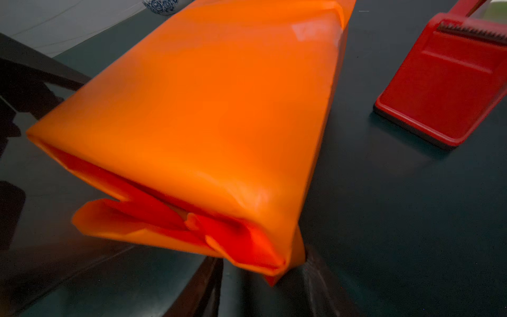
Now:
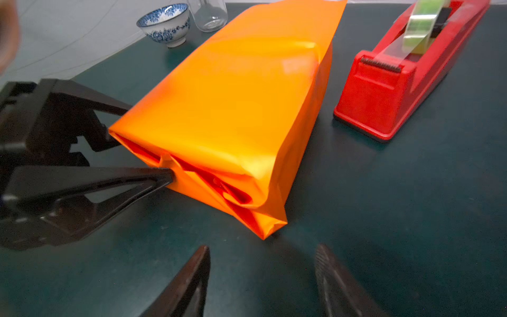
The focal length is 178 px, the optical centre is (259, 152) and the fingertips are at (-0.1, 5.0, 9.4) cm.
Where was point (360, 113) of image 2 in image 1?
[419, 106]
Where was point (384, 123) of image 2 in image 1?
[456, 122]
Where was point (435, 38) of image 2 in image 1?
out of view
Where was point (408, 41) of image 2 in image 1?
out of view
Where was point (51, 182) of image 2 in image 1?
out of view
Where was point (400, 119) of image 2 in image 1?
[479, 117]
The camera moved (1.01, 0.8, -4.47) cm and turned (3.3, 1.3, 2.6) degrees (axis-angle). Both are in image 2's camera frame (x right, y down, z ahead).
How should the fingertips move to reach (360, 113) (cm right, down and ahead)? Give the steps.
In image 1: (419, 106)
Lens distortion: small
Without the rotation = (419, 106) rotated by (-3.3, -1.3, -2.6) degrees = (408, 111)
Disparity in x = 408 − 360 = 48 px
Pixels from centre = 408 − 259 = 149 px
Depth = (focal length × move right − pixels from centre × move ahead) ÷ disparity = (178 × 1.01 − 149 × (-4.47)) ÷ 48 = (179.78 − (-666.03)) ÷ 48 = 845.81 ÷ 48 = 17.6 cm
Right of the camera ≈ 10.0 cm
Down from the camera ≈ -3.7 cm
From the fingertips = (right, down, depth) − fingertips = (10.0, -3.7, 17.6) − (-0.1, 5.0, 9.4) = (10.1, -8.7, 8.2) cm
Would the fingertips close on that exact spot? no
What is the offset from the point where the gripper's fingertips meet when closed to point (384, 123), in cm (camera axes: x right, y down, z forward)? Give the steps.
In image 1: (456, 122)
Lens distortion: small
Without the rotation = (456, 122) rotated by (-3.3, -1.3, -2.6) degrees = (444, 125)
Disparity in x = 444 − 384 = 60 px
Pixels from centre = 444 − 259 = 185 px
Depth = (focal length × move right − pixels from centre × move ahead) ÷ disparity = (178 × 1.01 − 185 × (-4.47)) ÷ 60 = (179.78 − (-826.95)) ÷ 60 = 1006.73 ÷ 60 = 16.8 cm
Right of the camera = (x − centre x) × depth ÷ focal length = (384 − 259) × 16.8 ÷ 178 = 11.8 cm
Down from the camera = (y − centre y) × depth ÷ focal length = (123 − 152) × 16.8 ÷ 178 = -2.7 cm
From the fingertips = (right, down, depth) − fingertips = (11.8, -2.7, 16.8) − (-0.1, 5.0, 9.4) = (11.9, -7.7, 7.4) cm
Would the fingertips close on that exact spot? no
